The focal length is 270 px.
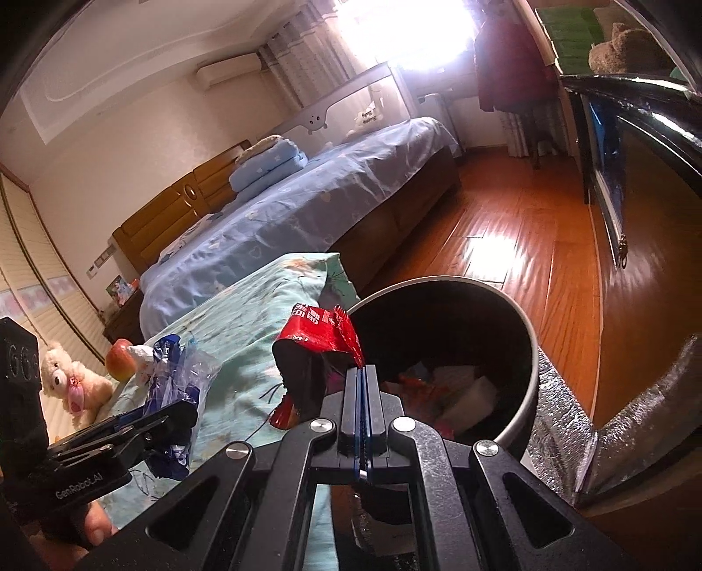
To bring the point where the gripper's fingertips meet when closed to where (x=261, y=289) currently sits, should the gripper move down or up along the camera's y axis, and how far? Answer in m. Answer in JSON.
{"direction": "up", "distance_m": 0.055}

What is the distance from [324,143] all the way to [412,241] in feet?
4.78

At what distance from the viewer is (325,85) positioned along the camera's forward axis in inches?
87.92

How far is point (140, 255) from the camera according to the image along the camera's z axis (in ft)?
6.22

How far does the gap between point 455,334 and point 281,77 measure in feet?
11.81

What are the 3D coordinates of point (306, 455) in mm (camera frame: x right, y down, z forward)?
(-14, 42, 64)

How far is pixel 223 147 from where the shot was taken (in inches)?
93.10

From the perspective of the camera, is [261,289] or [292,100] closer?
[261,289]

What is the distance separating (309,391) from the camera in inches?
4.59

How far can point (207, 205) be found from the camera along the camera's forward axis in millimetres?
2308

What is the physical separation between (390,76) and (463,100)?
887 mm

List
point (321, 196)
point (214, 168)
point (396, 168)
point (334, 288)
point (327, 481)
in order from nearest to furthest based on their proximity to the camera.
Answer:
1. point (327, 481)
2. point (334, 288)
3. point (321, 196)
4. point (396, 168)
5. point (214, 168)

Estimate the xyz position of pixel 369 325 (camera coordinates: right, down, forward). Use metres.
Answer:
(0.014, 0.026, 0.293)

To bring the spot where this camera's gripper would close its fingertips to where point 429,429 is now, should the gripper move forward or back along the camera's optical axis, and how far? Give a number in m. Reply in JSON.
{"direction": "back", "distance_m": 0.055}

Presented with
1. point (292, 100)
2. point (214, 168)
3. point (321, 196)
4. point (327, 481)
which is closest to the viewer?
point (327, 481)

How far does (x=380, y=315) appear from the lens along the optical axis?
0.29 m

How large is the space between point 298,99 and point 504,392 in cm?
352.5

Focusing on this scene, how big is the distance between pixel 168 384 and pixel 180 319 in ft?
1.45

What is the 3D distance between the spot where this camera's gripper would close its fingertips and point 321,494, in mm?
97

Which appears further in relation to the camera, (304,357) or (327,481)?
(304,357)

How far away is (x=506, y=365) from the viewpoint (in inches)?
9.27

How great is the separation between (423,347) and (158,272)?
1788 millimetres

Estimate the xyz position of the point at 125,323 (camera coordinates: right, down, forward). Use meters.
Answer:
(-1.933, 0.186, 1.643)

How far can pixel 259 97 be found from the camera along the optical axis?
2479 millimetres

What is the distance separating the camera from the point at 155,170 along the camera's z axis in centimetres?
189.9

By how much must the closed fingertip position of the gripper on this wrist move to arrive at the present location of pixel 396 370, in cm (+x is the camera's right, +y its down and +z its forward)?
(4.8, 4.7, 18.9)

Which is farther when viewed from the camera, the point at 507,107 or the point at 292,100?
the point at 292,100
